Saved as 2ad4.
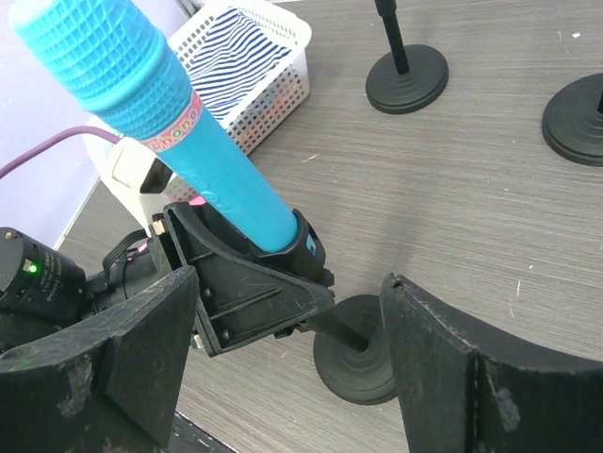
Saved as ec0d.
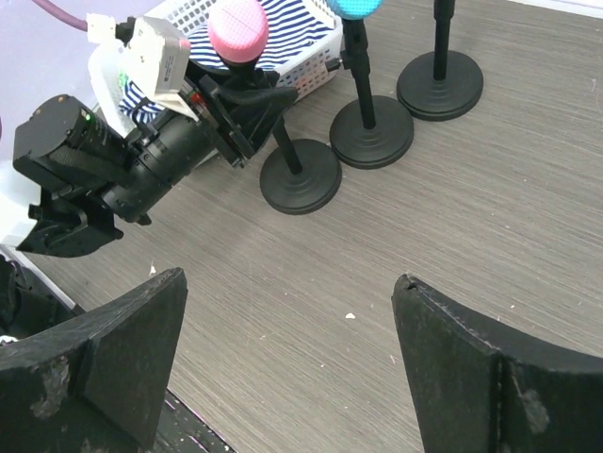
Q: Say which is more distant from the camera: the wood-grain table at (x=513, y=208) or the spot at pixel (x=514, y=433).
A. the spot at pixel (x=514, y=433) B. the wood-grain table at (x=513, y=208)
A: B
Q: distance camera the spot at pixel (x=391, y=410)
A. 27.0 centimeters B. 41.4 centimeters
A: B
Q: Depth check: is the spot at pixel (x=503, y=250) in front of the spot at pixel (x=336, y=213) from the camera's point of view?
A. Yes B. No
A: A
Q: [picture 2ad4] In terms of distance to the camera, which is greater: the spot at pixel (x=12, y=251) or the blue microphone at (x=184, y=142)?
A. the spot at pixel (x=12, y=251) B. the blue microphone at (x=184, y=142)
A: A
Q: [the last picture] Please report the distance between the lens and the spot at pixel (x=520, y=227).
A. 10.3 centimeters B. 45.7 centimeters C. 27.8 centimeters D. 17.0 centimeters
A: B
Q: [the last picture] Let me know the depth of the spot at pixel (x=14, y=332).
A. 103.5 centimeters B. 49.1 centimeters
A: B
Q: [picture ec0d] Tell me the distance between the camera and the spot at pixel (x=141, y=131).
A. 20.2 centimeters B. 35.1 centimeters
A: B
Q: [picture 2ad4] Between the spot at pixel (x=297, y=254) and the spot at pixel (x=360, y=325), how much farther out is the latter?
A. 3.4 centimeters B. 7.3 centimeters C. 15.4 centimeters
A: C
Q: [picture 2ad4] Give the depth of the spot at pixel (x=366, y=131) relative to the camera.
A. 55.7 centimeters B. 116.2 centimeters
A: A
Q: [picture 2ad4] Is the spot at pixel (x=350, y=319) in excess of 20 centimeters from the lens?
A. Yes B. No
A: A
